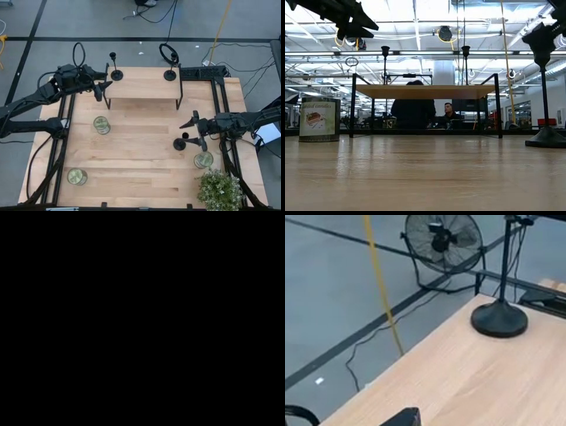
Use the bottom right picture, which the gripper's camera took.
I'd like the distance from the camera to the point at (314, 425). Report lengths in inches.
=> 55.9 in
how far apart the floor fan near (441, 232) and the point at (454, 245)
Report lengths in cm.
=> 12.3 cm
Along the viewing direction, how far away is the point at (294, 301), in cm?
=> 244.2 cm
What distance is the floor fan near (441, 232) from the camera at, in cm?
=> 250.8 cm
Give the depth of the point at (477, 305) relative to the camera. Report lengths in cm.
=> 48.9 cm
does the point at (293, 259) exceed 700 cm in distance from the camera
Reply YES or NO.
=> NO
